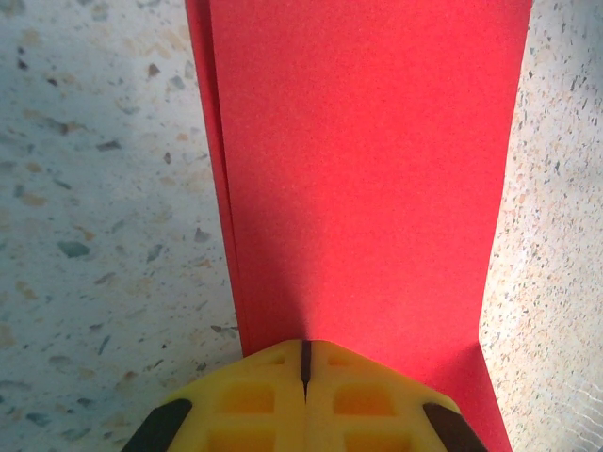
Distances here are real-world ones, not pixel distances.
Please compute the straight-line distance between the spot at x=512, y=24 and the spot at x=197, y=363. -> around 5.0 inches
What's the depth of the spot at x=512, y=24 in this frame? -> around 4.2 inches
How far from the camera would you say the spot at x=342, y=261 is? -> around 3.7 inches
Depth-wise, which is further back, the spot at x=251, y=205 or the spot at x=518, y=128? -> the spot at x=518, y=128
Would you say the spot at x=81, y=396 lies more than 1.9 inches from where the camera is? (Y/N) -> Y
i need the depth for the spot at x=390, y=403 -> around 2.5 inches
